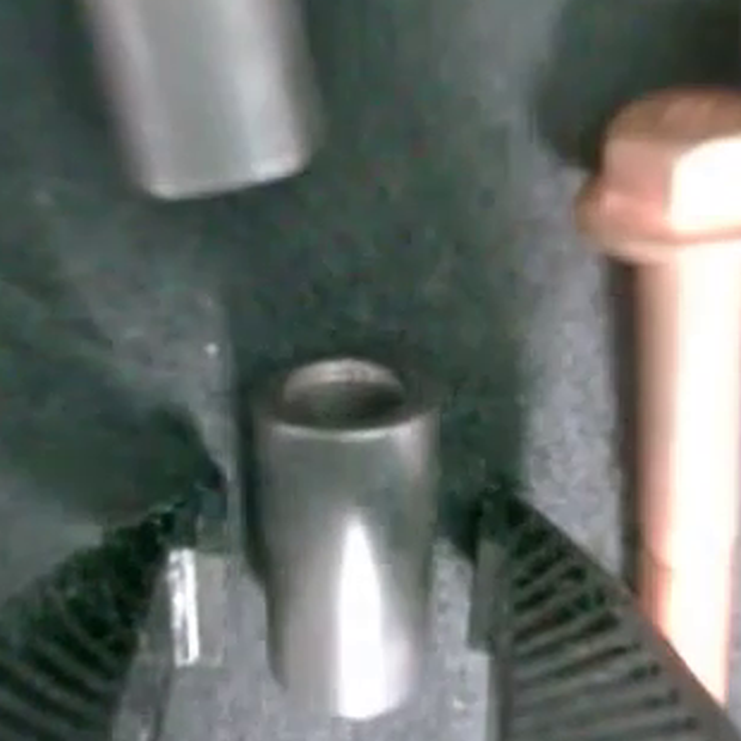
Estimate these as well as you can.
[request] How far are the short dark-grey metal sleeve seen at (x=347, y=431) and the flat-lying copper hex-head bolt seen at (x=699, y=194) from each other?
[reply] approx. 3.5 centimetres
